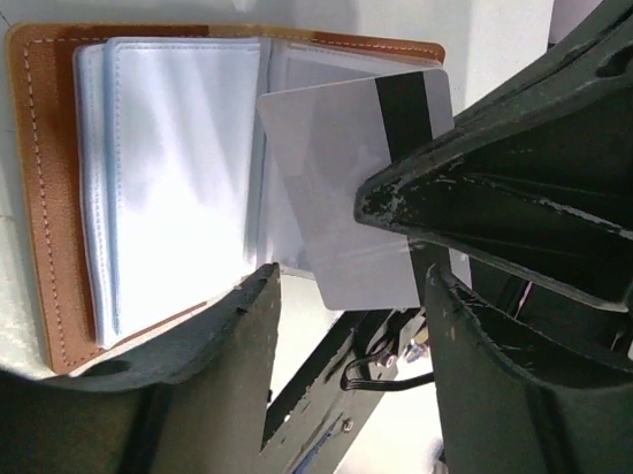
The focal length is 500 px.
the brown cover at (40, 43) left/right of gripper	left
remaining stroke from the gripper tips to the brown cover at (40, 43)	2 centimetres
